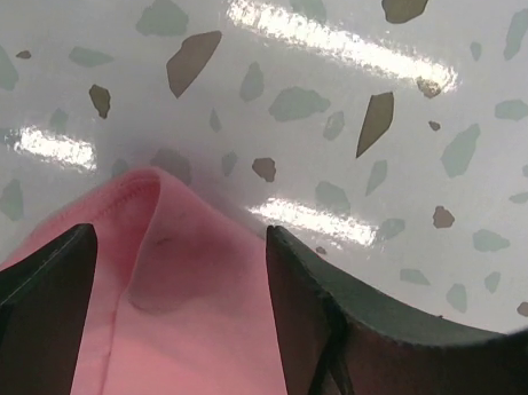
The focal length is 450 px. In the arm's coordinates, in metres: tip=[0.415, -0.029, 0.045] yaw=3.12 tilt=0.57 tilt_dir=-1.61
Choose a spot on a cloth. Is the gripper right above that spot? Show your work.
Cloth: at (180, 356)
Going straight down, the gripper lands at: (180, 214)
Error right in the image: about -0.001 m
Error up in the image: about -0.069 m
Image right, in the arm's axes = (cos(yaw), sin(yaw)) = (cos(3.12), sin(3.12)) = (-1.000, 0.022)
Image up, in the arm's axes = (-sin(yaw), cos(yaw)) = (-0.022, -1.000)
Move = error right * image right + error up * image up = -0.001 * (-1.000, 0.022) + (-0.069) * (-0.022, -1.000) = (0.003, 0.069) m
New position = tip + move = (0.415, -0.029) + (0.003, 0.069) = (0.418, 0.040) m
Length of the move = sqrt(0.003^2 + 0.069^2) = 0.069 m
Lined up (within 0.02 m)? 0.069 >= 0.02, so no
